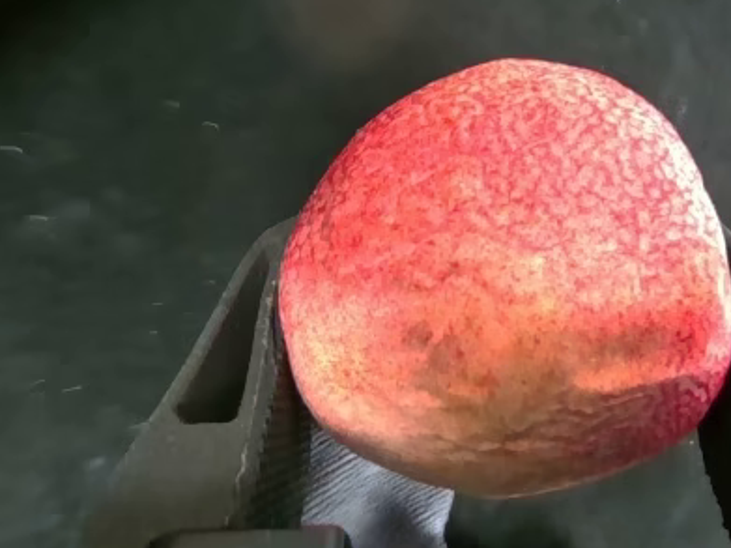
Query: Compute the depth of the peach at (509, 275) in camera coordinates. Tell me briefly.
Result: The peach at (509, 275) sits 6.9 cm from the camera.
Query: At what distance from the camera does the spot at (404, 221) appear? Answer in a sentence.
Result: The picture puts the spot at (404, 221) at a depth of 7.6 cm.
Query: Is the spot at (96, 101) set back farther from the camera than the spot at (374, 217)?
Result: yes
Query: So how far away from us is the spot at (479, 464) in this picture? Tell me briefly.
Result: The depth of the spot at (479, 464) is 7.5 cm.
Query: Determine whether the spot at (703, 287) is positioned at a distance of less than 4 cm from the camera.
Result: no
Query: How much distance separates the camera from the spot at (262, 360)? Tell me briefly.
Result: The spot at (262, 360) is at a depth of 8.8 cm.
